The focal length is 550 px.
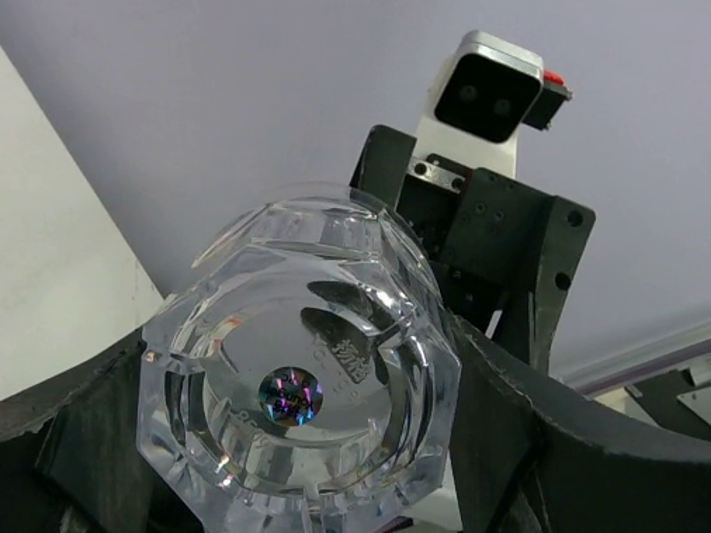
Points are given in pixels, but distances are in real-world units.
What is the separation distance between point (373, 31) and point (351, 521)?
61.4 cm

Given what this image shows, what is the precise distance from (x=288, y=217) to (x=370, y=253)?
0.02m

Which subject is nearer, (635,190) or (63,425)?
(63,425)

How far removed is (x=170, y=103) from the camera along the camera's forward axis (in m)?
0.67

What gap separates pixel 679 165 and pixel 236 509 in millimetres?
714

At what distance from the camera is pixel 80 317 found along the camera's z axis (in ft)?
1.77

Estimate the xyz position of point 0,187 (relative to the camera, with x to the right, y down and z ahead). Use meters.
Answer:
(-0.338, -0.075, 0.504)

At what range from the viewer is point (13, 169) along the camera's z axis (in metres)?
0.53

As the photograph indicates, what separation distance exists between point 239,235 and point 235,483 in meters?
0.05

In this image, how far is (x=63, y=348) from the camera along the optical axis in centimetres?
50.0

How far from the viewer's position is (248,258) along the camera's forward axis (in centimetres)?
10.7

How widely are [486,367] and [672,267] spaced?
28.34 inches

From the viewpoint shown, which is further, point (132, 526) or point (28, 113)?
point (28, 113)

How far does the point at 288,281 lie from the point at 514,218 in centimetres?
18.5

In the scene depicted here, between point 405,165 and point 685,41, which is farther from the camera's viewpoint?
point 685,41

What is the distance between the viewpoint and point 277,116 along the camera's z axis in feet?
2.21

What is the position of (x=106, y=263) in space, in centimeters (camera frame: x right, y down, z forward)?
(-28.6, -0.3, 61.5)

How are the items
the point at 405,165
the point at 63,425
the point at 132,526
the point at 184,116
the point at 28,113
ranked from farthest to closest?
the point at 184,116 > the point at 28,113 > the point at 405,165 > the point at 132,526 > the point at 63,425

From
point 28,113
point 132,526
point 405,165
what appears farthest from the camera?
point 28,113

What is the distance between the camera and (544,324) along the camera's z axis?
0.23m

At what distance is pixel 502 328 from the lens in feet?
0.79

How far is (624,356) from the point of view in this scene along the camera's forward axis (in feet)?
2.48

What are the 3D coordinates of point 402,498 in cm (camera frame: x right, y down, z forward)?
(1.0, 4.7, 11.2)
